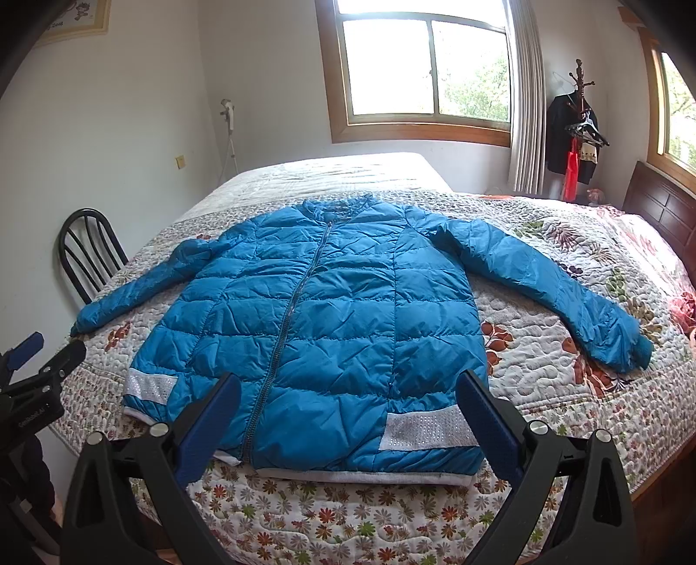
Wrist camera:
measured depth of pixel (496, 488) ... 156 mm.
pixel (199, 431) camera depth ... 74 mm.
jacket position in the image ... (331, 313)
